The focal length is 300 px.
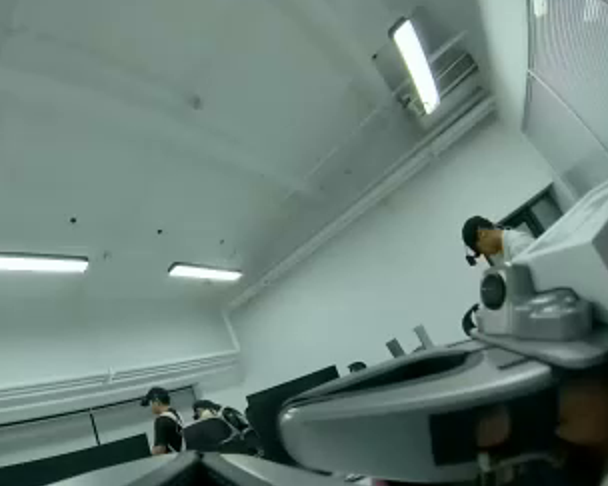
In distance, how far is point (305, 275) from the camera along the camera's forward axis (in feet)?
14.501

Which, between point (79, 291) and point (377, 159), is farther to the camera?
point (377, 159)

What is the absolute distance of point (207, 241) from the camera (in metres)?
3.860

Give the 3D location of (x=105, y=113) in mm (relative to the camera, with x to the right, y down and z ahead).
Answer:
(-1335, -1027, 1832)

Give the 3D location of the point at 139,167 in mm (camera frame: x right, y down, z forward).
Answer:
(-1458, -771, 2518)

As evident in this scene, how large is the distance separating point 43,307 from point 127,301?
1218 millimetres

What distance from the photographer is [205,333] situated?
4.454 m

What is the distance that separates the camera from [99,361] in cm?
281.7

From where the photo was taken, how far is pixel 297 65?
272.8cm

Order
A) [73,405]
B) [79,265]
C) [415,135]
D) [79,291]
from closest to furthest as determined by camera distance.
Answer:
1. [79,265]
2. [73,405]
3. [79,291]
4. [415,135]

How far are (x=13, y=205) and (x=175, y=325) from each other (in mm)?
2860

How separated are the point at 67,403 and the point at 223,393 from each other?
2479mm

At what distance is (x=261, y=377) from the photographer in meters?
4.395

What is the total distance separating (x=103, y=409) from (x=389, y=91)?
17.014 ft

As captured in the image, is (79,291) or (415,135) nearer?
(79,291)

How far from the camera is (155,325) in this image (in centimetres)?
378.9

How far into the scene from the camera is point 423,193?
12.619 feet

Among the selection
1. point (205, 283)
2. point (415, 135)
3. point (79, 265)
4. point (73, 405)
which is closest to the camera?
point (79, 265)

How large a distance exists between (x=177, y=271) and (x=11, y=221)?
5.930ft

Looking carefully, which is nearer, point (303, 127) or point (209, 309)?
point (303, 127)

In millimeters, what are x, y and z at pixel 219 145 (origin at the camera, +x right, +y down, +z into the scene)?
(-732, -929, 2732)

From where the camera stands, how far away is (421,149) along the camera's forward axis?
3.610m

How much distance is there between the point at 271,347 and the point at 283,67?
3619 mm
